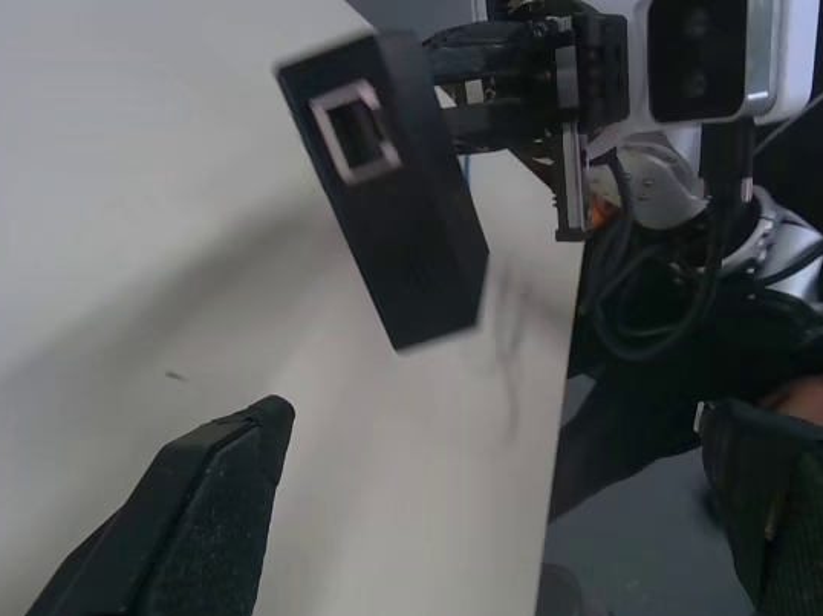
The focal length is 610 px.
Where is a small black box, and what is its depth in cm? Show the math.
Position in the image: (370, 121)
Opposite edges: (344, 46), (451, 332)
Size in pixels = √((451 − 344)² + (332 − 46)²) = 305 px
Actual size ≈ 5.7 cm
Depth = focal length × actual size / size in pixels = 610 × 5.7 / 305 = 11.4 cm
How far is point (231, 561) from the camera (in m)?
0.076
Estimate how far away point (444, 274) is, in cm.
12.2
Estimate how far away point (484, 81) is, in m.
0.180
